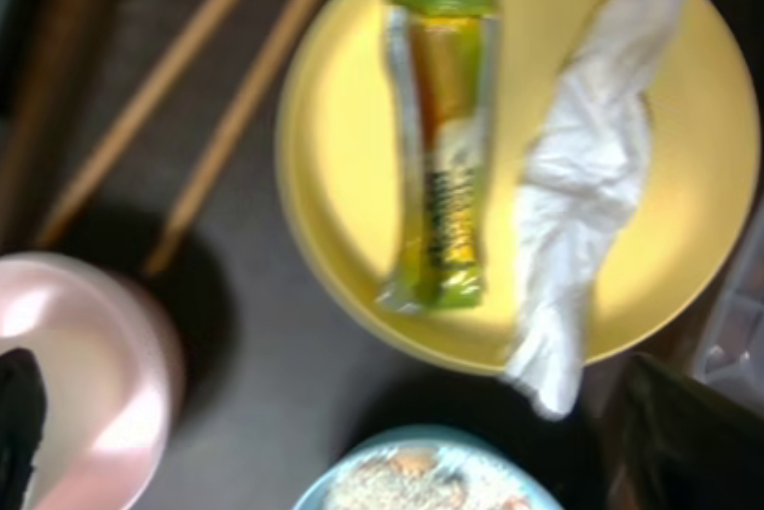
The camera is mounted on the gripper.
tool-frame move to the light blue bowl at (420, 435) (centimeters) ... right 4.1, down 13.0, forward 11.6
